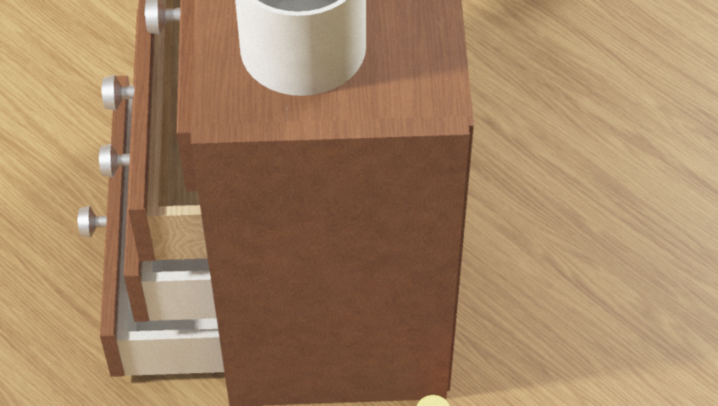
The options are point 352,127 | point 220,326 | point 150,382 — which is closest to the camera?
point 352,127

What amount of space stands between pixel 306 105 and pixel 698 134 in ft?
1.877

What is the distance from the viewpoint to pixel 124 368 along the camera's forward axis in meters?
1.382

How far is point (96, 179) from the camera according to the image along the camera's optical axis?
1.525 m

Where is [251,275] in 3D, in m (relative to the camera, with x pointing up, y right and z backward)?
(-0.053, -0.079, -1.221)

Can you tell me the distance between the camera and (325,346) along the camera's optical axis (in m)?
1.313

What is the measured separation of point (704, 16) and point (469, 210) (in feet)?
1.094

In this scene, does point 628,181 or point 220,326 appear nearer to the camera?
point 220,326

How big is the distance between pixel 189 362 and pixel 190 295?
0.107 m

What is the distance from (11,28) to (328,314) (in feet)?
1.780

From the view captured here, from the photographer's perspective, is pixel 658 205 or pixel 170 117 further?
pixel 658 205

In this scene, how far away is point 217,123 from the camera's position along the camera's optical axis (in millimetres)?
1094

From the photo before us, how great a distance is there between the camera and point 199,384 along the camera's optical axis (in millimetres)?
1405

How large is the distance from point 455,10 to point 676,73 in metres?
0.505

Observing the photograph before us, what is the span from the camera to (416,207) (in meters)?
1.156

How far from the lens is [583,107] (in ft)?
5.151

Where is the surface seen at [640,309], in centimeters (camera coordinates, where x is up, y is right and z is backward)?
(-9.3, 24.6, -144.5)

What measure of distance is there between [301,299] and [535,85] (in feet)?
1.431

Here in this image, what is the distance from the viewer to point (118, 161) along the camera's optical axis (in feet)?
4.454

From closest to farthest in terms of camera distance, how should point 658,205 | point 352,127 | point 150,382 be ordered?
point 352,127 < point 150,382 < point 658,205

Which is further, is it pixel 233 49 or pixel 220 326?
pixel 220 326

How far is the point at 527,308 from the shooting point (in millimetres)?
1446

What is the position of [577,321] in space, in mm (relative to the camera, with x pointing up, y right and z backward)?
(-103, 190, -1438)
